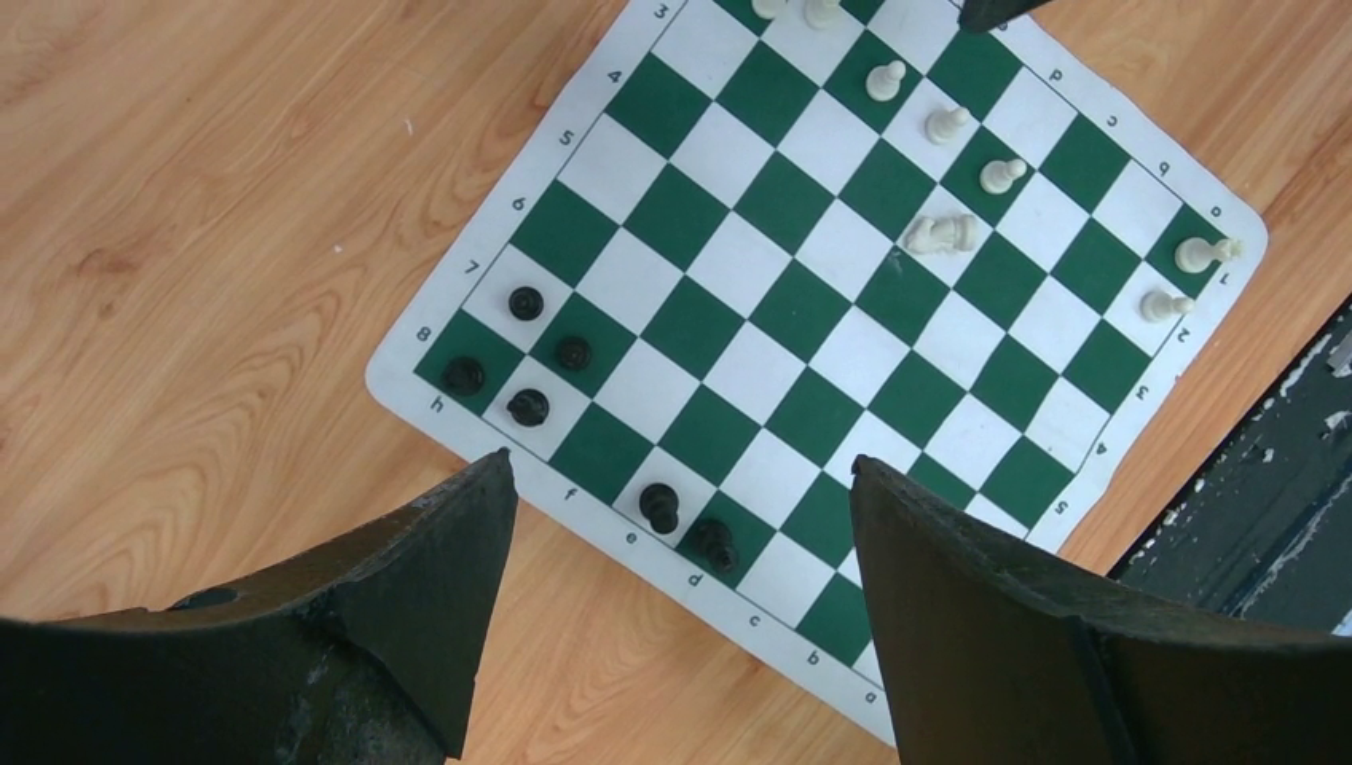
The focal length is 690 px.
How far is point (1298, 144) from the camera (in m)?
0.360
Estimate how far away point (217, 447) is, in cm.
31.1
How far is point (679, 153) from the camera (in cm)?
32.4
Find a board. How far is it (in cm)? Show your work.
Position in the image: (711, 195)
Endpoints: (552, 106), (1105, 487)
Apparent size = √((1105 − 552)² + (487 − 106)²) = 672 px
Real size ≈ 33.6 cm
Depth = focal length × real size ÷ apparent size = 690 × 33.6 ÷ 672 = 34.5 cm
